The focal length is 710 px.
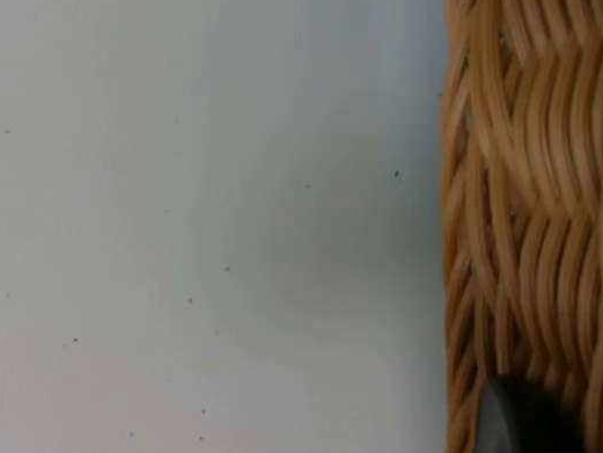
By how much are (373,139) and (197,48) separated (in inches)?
2.49

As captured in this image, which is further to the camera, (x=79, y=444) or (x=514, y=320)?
(x=79, y=444)

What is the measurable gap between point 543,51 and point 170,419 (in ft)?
0.462

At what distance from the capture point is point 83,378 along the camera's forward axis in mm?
185

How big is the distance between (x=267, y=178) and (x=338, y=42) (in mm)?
47

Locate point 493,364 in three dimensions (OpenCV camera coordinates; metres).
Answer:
(0.034, 0.025, 0.128)

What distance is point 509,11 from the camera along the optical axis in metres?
0.118

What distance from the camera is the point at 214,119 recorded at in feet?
0.642

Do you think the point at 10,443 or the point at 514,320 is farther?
the point at 10,443

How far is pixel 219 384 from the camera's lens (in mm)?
206

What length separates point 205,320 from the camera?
201 millimetres

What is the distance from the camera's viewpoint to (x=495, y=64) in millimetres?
122

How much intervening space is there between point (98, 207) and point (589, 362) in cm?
12.6

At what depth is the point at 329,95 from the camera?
213mm

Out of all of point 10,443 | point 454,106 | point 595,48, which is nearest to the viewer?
point 595,48

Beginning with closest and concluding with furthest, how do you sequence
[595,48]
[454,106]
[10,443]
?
[595,48] < [454,106] < [10,443]

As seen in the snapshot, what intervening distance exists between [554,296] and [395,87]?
0.130 metres

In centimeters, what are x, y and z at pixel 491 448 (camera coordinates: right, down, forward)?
(2.9, 3.4, 10.9)

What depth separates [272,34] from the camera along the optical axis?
0.663ft

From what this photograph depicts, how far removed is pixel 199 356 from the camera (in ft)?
0.663

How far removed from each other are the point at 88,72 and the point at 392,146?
0.097 meters

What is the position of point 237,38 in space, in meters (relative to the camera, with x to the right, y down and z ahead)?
(-0.018, -0.052, 0.197)

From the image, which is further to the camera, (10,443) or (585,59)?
(10,443)
